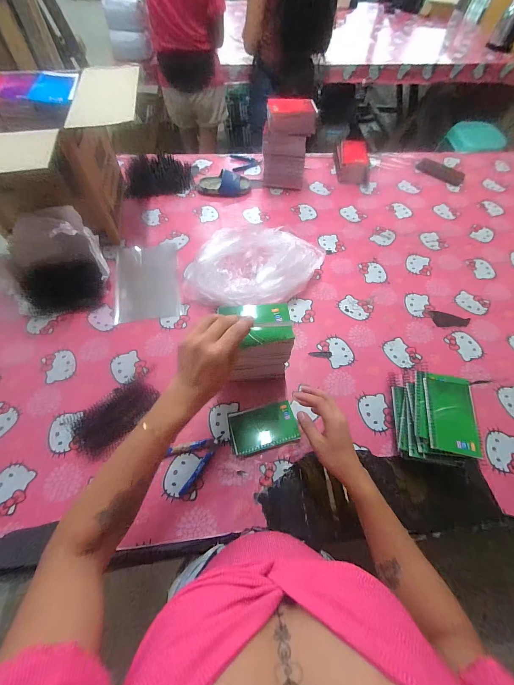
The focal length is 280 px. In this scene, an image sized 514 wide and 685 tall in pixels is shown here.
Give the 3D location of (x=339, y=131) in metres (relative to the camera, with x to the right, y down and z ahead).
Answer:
(0.559, -1.429, 1.902)

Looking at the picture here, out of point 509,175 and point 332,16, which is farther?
point 332,16

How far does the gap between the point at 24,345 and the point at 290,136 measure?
0.958 metres

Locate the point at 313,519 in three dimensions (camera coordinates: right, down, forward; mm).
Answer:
(101, 317, 505)

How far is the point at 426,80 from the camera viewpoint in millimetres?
1722

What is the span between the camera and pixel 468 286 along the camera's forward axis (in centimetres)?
80.2

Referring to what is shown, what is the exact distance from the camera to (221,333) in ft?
1.195

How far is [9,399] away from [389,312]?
916 millimetres

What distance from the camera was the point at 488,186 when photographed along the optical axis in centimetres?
105.3

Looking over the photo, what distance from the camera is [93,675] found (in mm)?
218

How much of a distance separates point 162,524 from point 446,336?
759 millimetres

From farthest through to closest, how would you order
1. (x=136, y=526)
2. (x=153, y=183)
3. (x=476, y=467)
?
1. (x=153, y=183)
2. (x=476, y=467)
3. (x=136, y=526)

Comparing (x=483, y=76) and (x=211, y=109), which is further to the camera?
(x=483, y=76)

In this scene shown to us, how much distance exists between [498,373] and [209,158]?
1.159 meters

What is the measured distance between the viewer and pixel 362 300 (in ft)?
2.492

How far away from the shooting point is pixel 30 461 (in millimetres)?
545

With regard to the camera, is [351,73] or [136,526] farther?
[351,73]

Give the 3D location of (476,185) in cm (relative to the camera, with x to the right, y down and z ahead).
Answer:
(82.2, -58.8, 105.6)

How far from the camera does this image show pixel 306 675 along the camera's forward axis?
20.2 centimetres

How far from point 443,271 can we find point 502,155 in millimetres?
825

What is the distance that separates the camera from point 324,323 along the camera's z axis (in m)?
0.720

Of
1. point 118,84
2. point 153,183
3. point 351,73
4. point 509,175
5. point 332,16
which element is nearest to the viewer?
point 118,84

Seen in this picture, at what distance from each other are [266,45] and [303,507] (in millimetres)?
1971
